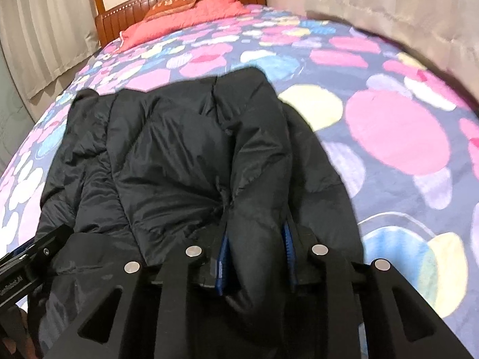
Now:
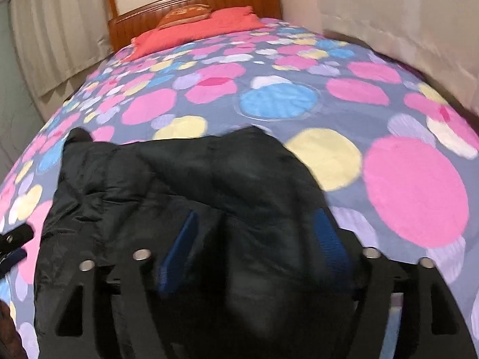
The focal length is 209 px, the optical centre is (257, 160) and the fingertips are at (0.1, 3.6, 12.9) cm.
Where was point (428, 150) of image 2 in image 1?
[405, 101]
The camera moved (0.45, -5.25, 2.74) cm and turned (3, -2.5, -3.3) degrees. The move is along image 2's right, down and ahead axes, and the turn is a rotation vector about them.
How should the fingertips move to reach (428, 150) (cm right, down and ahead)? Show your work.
Same point in image 1: (405, 101)
Lens distortion: too large to triangulate
Estimated depth ≈ 22.7 cm
Right of the camera ≈ 24.7 cm
Down from the camera ≈ -1.4 cm
Offset = (right, down, depth) - fingertips = (24.7, -1.4, 22.7) - (0.1, 3.6, 12.9) = (24.6, -5.0, 9.8) cm
Between the fingers? no
